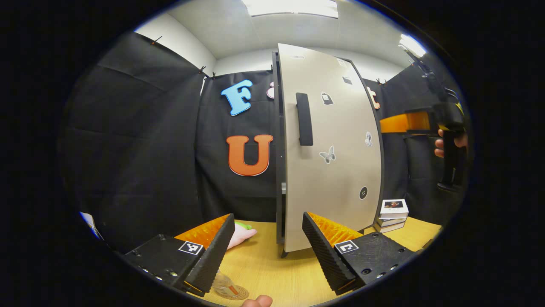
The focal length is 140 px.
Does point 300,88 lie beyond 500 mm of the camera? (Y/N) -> N.
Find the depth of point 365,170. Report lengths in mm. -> It's about 330 mm away.
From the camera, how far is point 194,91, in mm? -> It's roughly 856 mm from the lens.
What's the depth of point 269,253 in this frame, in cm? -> 41 cm, roughly.
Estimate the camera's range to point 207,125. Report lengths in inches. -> Approximately 36 in.
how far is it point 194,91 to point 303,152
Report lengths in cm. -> About 105 cm, straight-line.
